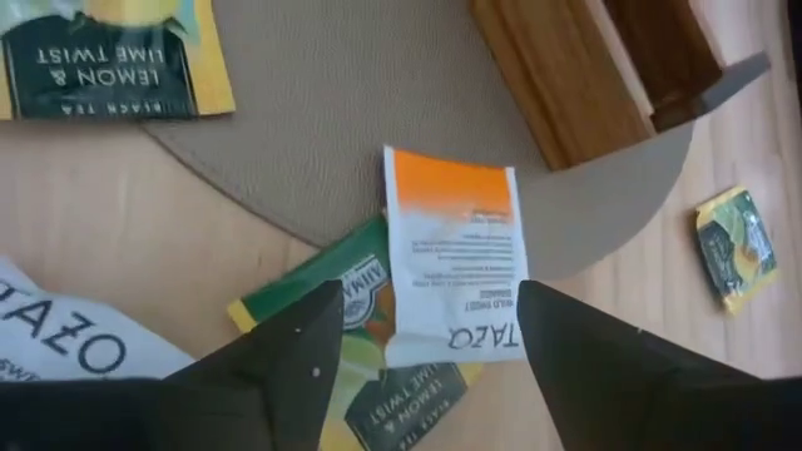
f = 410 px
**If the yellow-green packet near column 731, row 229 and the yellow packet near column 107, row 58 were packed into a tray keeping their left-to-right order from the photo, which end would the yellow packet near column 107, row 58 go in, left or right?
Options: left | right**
left

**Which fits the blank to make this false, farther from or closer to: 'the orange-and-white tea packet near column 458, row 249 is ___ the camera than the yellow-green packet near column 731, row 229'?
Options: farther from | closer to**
farther from

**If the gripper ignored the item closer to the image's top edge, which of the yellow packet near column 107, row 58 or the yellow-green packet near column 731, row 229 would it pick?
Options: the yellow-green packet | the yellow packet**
the yellow-green packet

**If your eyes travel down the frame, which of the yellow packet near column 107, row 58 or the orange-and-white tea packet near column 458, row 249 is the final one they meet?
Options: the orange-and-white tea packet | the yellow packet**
the orange-and-white tea packet

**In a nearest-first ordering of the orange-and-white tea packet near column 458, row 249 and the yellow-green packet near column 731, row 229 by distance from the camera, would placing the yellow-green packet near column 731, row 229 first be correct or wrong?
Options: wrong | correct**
wrong

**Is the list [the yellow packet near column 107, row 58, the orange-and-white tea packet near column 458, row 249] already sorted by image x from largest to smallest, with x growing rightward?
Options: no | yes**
no

